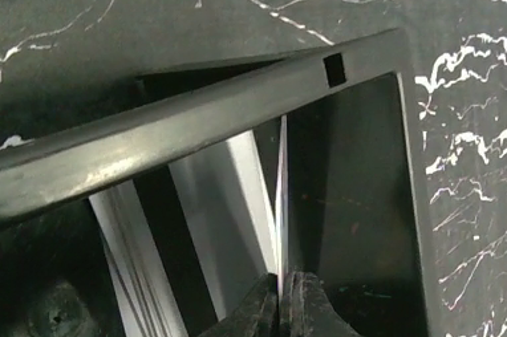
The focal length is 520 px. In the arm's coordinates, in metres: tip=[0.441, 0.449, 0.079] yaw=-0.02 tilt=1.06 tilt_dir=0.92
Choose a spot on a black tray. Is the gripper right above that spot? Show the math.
Black tray: pixel (218, 117)
Spot straight below the gripper: (215, 266)
Gap right in the image ≈ -0.043 m
Gap up in the image ≈ 0.041 m
Image right, in the arm's axes = (cos(yaw), sin(yaw)) = (cos(-0.02), sin(-0.02)) = (1.000, -0.020)
Image up, in the arm's axes = (-sin(yaw), cos(yaw)) = (0.020, 1.000)
Move = gap right × image right + gap up × image up = -0.043 × (1.000, -0.020) + 0.041 × (0.020, 1.000) = (-0.042, 0.042) m
New position = tip + move = (0.441, 0.449) + (-0.042, 0.042) = (0.399, 0.491) m
Length of the move = √((-0.042)² + 0.042²) = 0.059 m
Lined up (within 0.02 m)? 0.059 ≥ 0.02, so no
